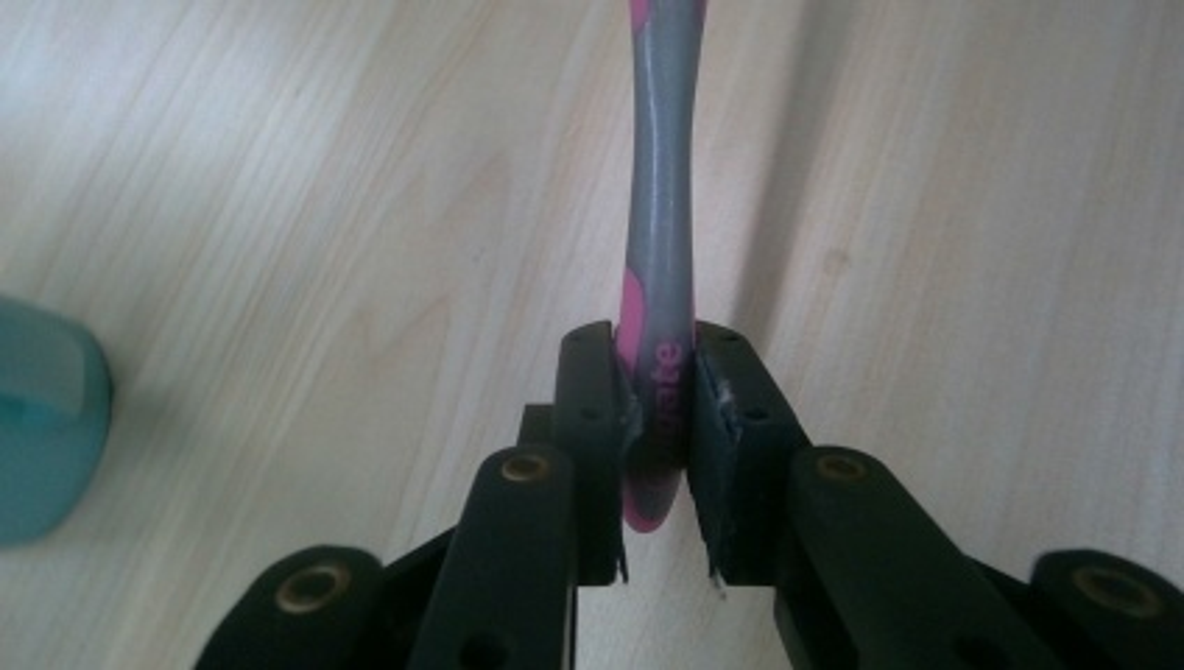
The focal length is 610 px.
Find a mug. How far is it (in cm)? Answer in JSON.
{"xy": [48, 420], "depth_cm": 14.8}
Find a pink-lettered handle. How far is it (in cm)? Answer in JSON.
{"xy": [660, 210], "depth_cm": 8.2}
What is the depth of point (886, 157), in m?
0.137
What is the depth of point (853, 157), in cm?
13.9
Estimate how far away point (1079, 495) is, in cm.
11.5
